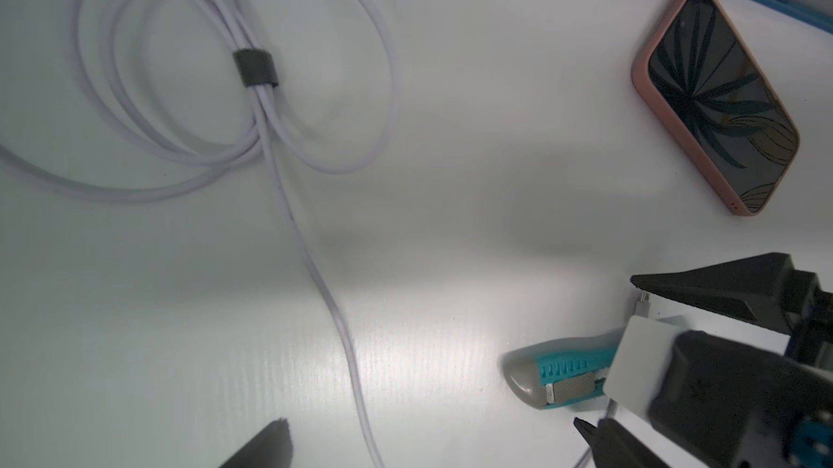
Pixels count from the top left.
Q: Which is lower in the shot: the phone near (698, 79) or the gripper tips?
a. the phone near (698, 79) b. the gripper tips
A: b.
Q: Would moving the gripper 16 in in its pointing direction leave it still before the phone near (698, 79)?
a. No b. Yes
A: a.
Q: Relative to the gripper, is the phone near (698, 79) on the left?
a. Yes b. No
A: b.
